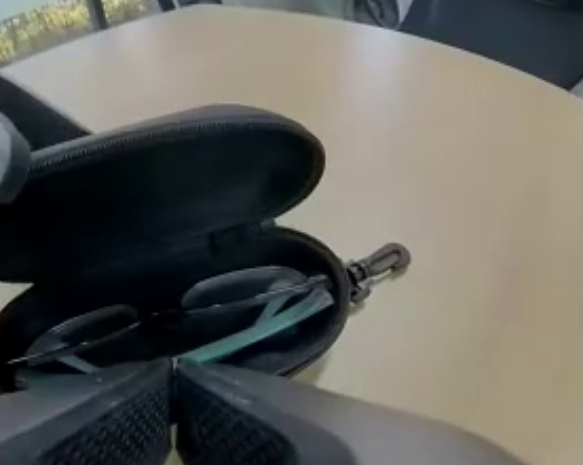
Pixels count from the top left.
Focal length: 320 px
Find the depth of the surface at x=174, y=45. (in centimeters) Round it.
47
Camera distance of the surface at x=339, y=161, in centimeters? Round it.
26
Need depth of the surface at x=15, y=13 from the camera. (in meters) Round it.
1.18
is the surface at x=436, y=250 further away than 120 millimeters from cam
yes
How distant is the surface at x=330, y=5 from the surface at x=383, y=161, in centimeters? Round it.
216
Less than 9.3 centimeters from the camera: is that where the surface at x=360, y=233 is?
no
